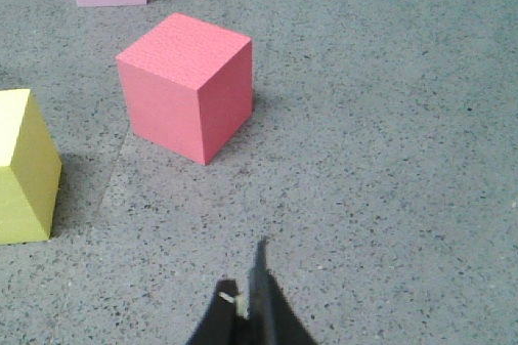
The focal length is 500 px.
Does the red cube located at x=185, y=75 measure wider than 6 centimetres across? Yes.
